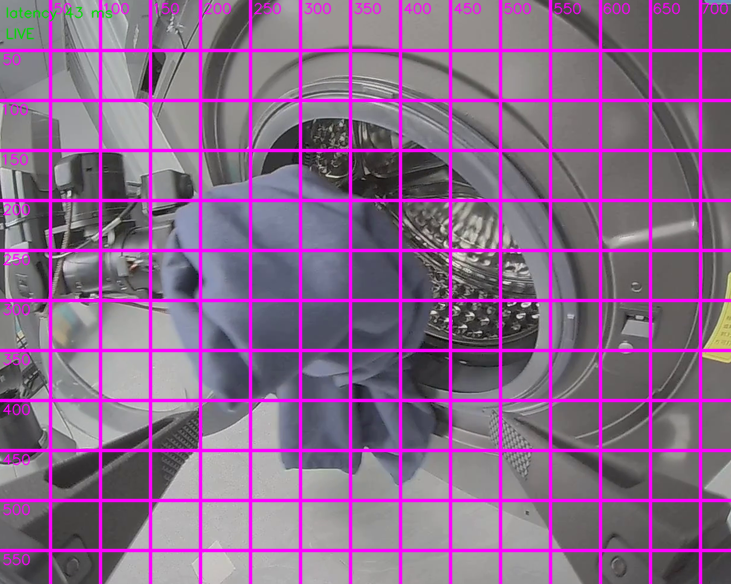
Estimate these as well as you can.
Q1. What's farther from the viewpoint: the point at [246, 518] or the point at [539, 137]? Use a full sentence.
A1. Comparing the point at [246, 518] with the point at [539, 137], the object at greater depth is the point at [246, 518].

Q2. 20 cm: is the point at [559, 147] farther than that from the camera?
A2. no

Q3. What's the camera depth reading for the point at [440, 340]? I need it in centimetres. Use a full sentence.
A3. Seen from the camera, the point at [440, 340] lies at a depth of 38.5 cm.

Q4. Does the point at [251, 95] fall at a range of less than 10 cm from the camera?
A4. no

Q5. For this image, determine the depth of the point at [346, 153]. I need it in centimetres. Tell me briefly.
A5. The camera depth at the point at [346, 153] is 55.7 cm.

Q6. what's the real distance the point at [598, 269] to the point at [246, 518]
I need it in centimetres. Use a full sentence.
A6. The point at [598, 269] and the point at [246, 518] sit about 76.8 cm from each other.

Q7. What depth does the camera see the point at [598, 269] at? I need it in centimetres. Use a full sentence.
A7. In camera coordinates, the point at [598, 269] has a depth of 13.4 cm.

